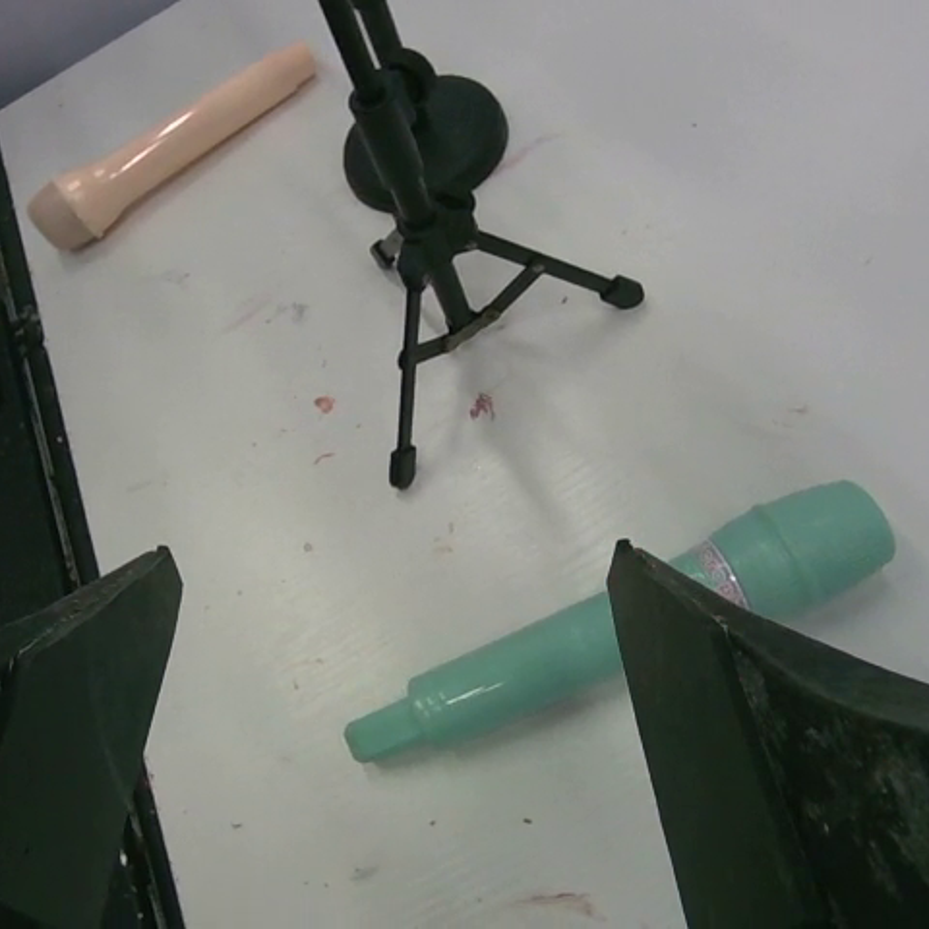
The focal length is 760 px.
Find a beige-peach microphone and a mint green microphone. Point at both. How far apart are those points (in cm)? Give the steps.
Beige-peach microphone: pixel (80, 204), depth ~ 52.7 cm
Mint green microphone: pixel (808, 546), depth ~ 29.0 cm
Difference across the image ~ 44.3 cm
Depth difference = 52.7 - 29.0 = 23.7 cm
Distance = sqrt(difference across the image**2 + depth difference**2) = sqrt(44.3**2 + 23.7**2) = 50.2 cm
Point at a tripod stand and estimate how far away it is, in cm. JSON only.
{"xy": [438, 227], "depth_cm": 33.5}
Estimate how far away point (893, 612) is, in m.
0.31
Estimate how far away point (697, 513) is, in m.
0.35
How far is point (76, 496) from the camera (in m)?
0.46
